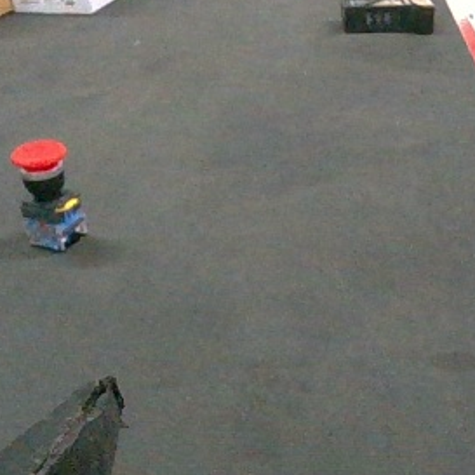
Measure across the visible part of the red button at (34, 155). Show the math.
True size: about 3.9 cm
Endpoints: (11, 155), (65, 155)
Size in pixels = 65 - 11 = 54 px
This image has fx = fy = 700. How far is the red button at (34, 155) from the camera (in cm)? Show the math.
Depth = focal length * true size / size in pixels = 700 * 3.9 / 54 = 50.6 cm
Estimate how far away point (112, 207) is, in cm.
60.3
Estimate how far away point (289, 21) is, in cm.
115.3
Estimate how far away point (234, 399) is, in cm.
40.6
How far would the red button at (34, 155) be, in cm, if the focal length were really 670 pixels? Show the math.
Depth = focal length * true size / size in pixels = 670 * 3.9 / 54 = 48.4 cm
